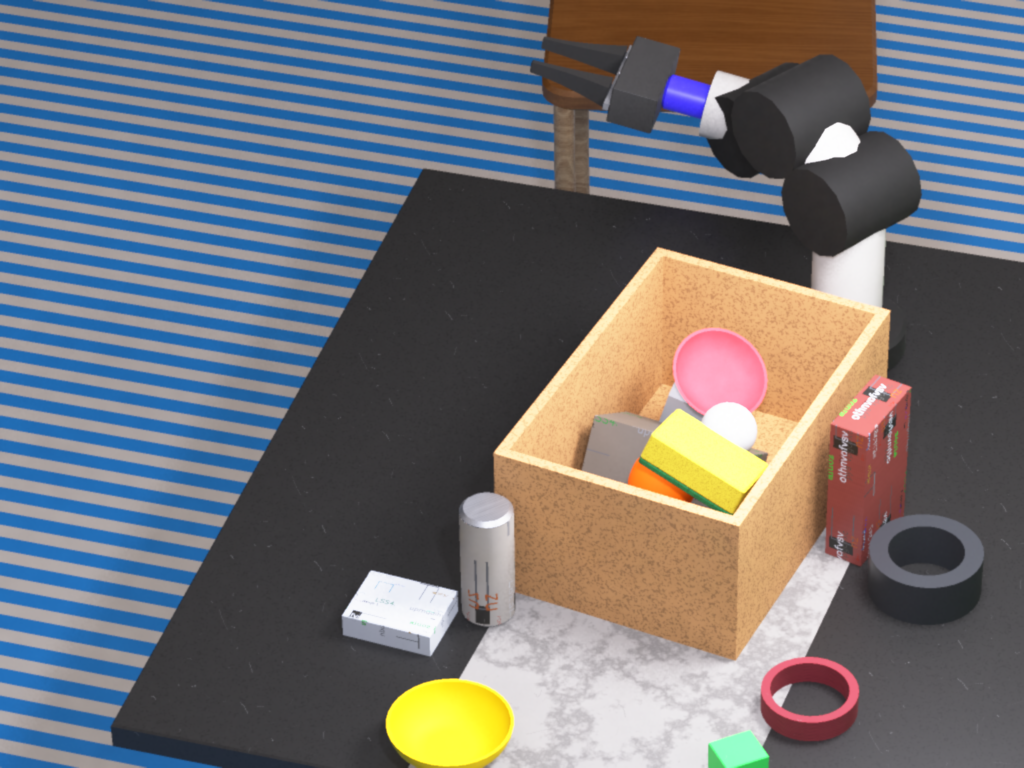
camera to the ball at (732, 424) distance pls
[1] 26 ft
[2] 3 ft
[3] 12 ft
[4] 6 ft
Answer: 3
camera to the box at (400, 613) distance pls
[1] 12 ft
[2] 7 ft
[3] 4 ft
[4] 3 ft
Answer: 1
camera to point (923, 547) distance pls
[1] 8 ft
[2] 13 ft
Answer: 2
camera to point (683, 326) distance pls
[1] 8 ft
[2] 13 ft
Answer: 2
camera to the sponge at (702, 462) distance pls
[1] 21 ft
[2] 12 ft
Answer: 2
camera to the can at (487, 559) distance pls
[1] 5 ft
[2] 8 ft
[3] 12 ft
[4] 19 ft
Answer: 3
